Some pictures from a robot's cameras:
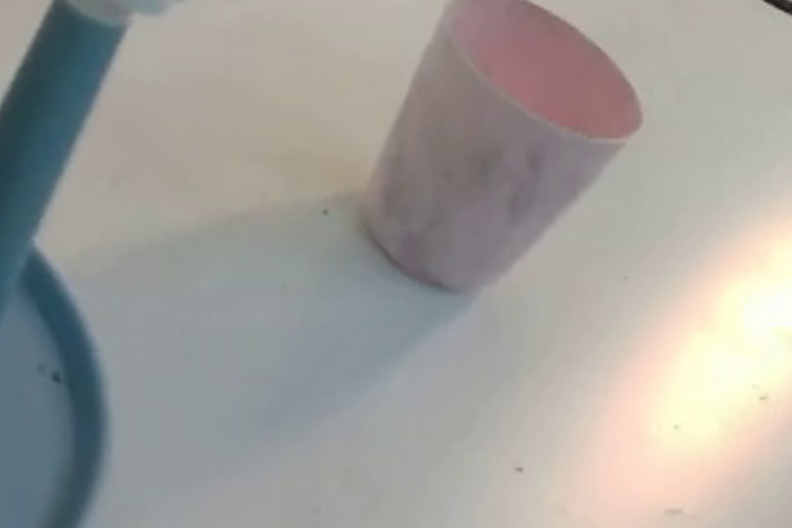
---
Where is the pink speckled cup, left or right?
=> right
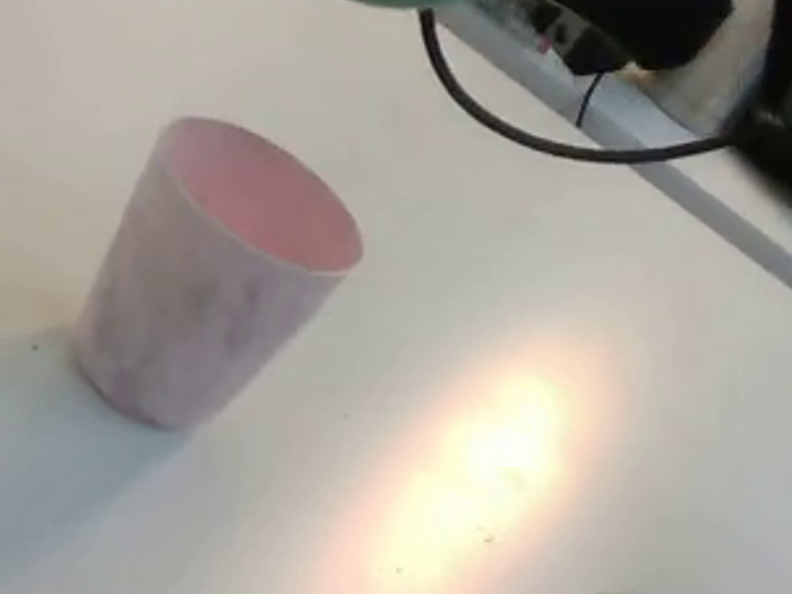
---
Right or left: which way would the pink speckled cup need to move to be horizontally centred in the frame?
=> right
